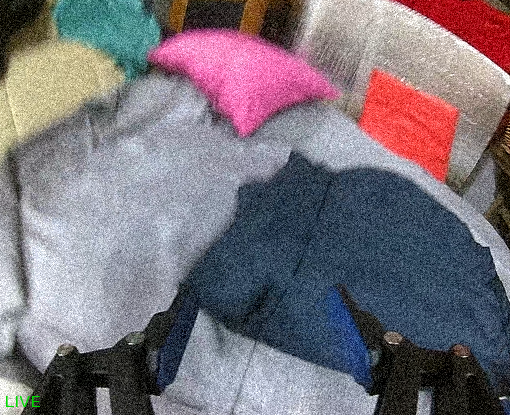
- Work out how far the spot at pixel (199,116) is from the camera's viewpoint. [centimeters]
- 56.6 centimetres.
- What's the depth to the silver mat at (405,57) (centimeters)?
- 74.4 centimetres.
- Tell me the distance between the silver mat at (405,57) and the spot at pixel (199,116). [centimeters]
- 84.8 centimetres.
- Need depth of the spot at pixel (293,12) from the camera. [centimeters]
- 81.4 centimetres.
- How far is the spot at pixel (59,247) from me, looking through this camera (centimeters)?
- 22.9 centimetres.
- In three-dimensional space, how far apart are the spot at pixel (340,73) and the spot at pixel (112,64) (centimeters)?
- 85.4 centimetres.
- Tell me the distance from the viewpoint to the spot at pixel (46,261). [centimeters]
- 21.0 centimetres.
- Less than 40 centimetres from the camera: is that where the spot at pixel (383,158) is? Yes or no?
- No.
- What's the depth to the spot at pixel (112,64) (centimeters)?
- 49.8 centimetres.
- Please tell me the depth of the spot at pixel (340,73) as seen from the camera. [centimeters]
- 90.5 centimetres.
